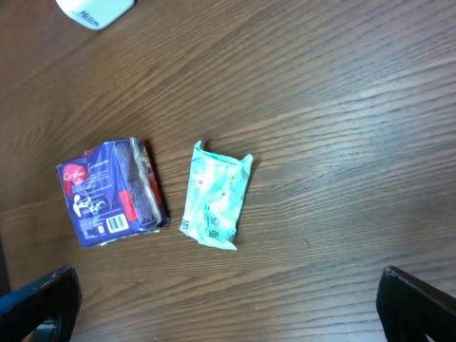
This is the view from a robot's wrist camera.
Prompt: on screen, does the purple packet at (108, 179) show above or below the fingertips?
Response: Above

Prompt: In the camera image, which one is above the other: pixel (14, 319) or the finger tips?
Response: The finger tips

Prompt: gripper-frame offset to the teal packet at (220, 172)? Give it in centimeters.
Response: 0.9 cm to the left, 7.6 cm down, 24.2 cm forward

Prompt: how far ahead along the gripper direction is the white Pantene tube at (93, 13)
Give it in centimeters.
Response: 39.6 cm

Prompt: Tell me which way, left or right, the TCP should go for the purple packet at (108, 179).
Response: Left

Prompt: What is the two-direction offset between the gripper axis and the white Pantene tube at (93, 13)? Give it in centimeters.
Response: 18.6 cm to the left, 9.2 cm up

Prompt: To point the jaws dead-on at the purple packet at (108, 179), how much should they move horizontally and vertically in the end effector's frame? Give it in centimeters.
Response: 14.9 cm to the left, 9.8 cm down

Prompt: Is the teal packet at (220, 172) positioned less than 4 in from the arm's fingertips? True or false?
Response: False

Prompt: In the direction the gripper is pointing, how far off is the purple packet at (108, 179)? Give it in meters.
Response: 0.269 m

